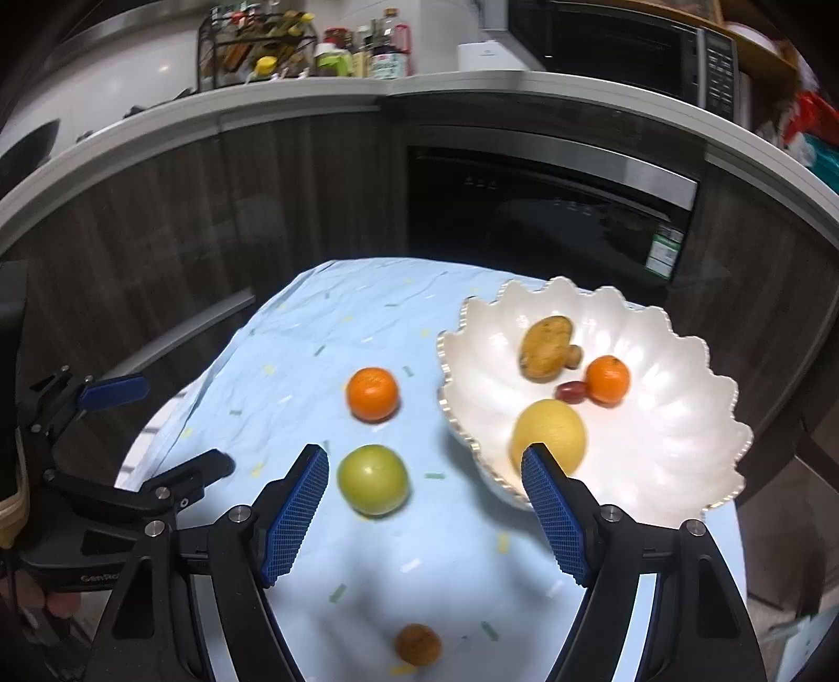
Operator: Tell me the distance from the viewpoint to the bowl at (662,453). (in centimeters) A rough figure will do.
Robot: approx. 22 centimeters
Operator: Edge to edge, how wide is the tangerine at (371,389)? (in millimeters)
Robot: approx. 43 millimeters
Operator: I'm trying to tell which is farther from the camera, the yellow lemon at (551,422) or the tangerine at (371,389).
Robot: the tangerine
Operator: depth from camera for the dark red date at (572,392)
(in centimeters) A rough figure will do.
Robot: approx. 27 centimeters
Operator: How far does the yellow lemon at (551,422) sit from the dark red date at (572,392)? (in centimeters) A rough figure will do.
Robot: approx. 9 centimeters
